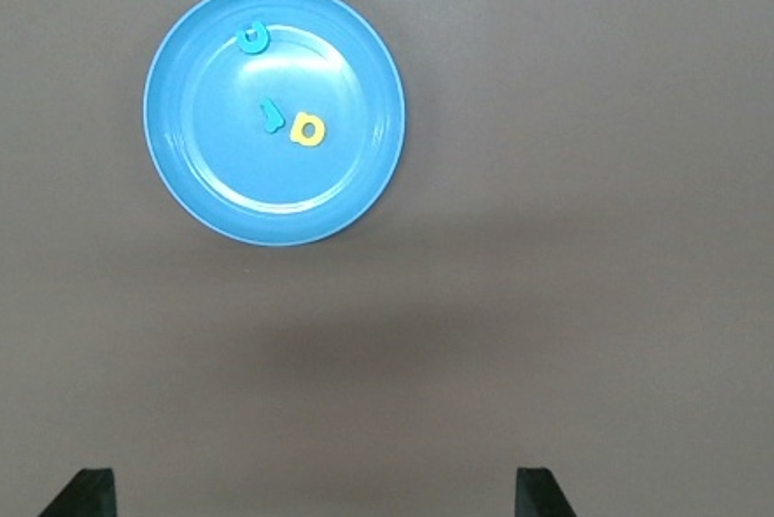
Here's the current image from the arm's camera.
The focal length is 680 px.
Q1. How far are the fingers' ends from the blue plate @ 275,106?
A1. 15.8 in

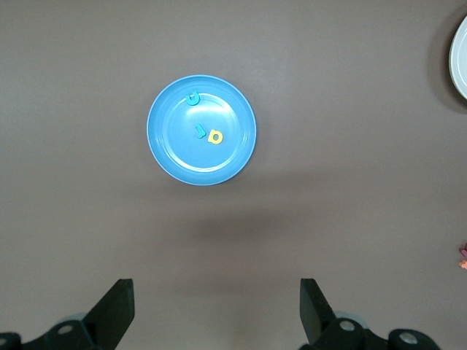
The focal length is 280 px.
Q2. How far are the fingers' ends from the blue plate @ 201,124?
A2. 15.7 in

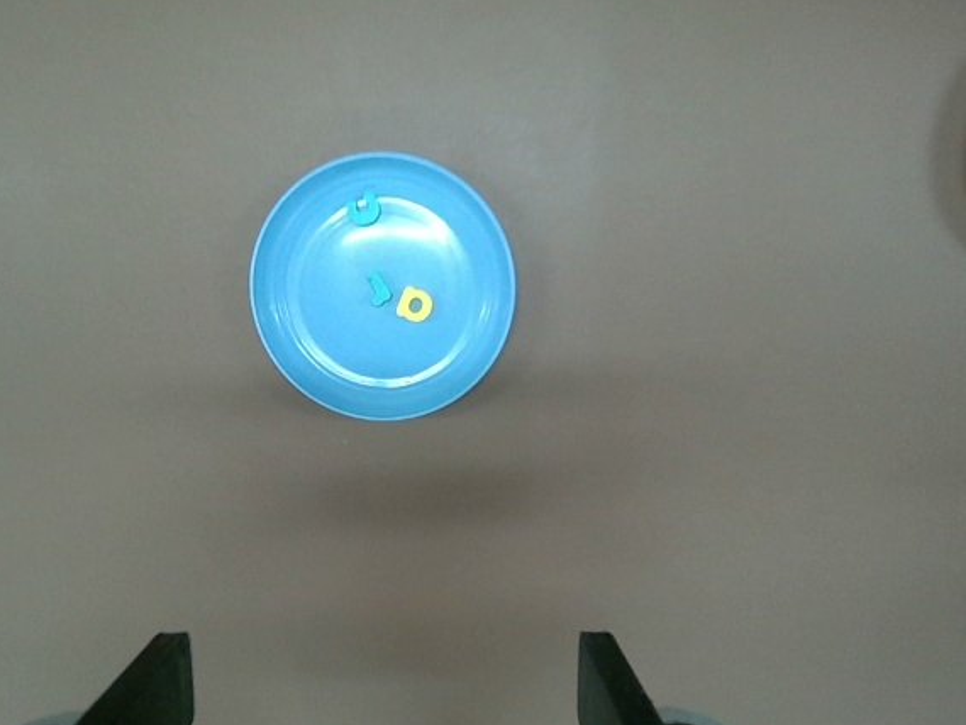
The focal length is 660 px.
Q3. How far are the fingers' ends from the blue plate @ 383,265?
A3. 14.9 in

